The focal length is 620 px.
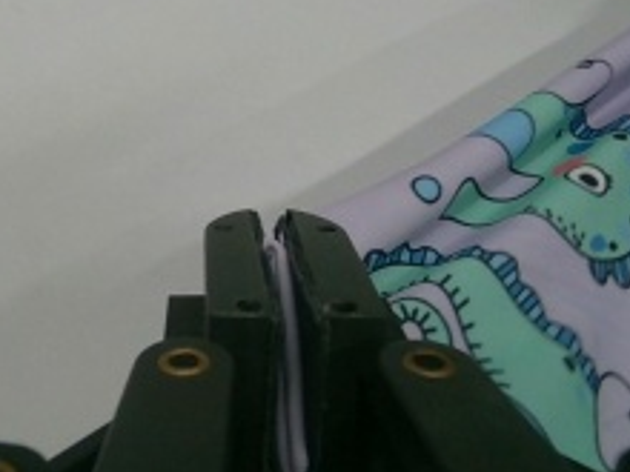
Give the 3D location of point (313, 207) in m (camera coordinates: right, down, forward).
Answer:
(-0.001, -0.008, 0.167)

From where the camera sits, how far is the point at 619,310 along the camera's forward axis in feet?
0.505

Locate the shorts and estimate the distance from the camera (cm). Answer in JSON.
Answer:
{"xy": [602, 284], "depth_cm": 15.7}

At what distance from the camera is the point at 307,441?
85 millimetres

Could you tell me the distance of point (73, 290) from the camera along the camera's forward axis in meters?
0.138

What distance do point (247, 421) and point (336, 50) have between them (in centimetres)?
15.2

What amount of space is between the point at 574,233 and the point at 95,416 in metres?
0.120

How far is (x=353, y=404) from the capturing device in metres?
0.081

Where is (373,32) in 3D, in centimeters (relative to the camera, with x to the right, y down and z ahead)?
(1.9, -6.8, 21.5)

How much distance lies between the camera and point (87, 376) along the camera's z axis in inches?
5.03

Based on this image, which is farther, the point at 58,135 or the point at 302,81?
the point at 302,81

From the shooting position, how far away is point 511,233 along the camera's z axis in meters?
0.155

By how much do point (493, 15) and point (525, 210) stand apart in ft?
0.324

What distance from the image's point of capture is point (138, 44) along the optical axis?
190mm

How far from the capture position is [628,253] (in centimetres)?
16.8

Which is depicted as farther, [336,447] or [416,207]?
[416,207]

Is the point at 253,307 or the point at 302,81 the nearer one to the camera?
the point at 253,307

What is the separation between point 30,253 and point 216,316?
8.4cm
